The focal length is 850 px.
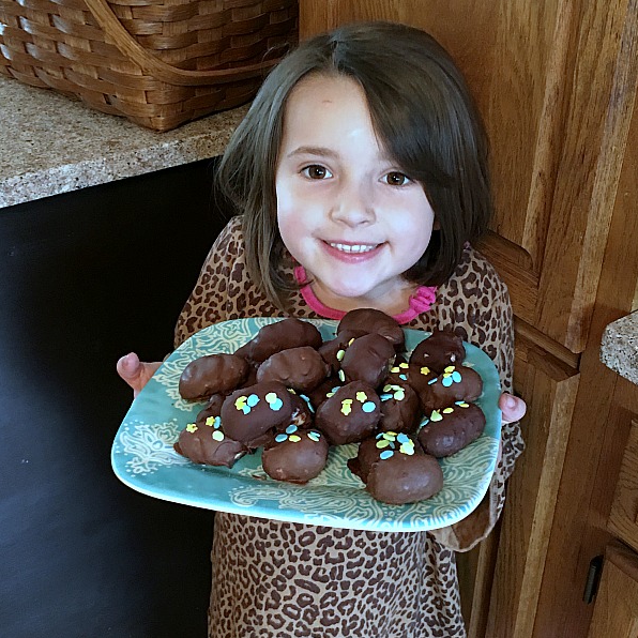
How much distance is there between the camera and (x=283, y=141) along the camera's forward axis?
1.01m

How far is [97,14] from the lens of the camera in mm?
1120

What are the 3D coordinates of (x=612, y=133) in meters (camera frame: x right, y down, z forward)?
(0.30, -0.19, 0.88)

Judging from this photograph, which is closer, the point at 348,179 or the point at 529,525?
the point at 348,179

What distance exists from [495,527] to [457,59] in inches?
27.0

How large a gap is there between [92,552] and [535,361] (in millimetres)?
840

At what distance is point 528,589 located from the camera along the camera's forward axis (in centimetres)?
128

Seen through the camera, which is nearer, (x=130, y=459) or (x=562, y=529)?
(x=130, y=459)

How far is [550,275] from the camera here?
1.01m

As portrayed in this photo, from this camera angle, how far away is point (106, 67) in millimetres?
1195

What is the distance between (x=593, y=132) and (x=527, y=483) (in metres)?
0.52

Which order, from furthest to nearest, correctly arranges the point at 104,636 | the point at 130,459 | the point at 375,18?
the point at 104,636 → the point at 375,18 → the point at 130,459

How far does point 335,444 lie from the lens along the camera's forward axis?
0.91 m

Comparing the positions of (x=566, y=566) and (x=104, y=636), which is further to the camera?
(x=104, y=636)

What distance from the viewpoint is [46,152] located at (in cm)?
117

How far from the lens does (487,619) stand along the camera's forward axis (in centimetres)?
139

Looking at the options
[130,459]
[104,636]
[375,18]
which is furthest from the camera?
[104,636]

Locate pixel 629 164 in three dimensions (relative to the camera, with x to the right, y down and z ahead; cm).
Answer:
(32, -16, 89)

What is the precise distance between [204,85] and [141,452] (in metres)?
0.59

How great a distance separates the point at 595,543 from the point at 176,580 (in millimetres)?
813

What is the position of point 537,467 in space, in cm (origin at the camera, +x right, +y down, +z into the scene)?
(30, 20, 115)

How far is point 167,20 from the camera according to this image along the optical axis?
1.14m

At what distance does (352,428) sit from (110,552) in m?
0.78
